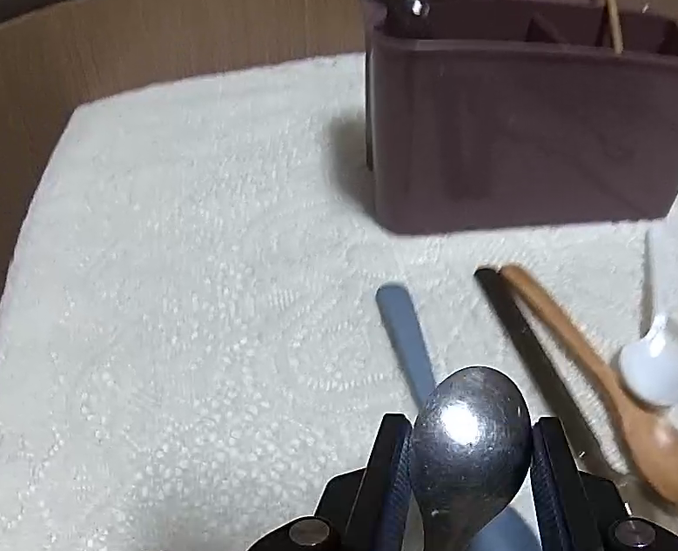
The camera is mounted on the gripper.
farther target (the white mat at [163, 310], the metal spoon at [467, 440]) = The white mat.
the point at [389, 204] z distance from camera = 261 millimeters.
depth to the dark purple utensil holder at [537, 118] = 222 millimeters.
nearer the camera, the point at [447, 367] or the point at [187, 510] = The point at [187, 510].
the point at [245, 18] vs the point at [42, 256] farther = The point at [245, 18].
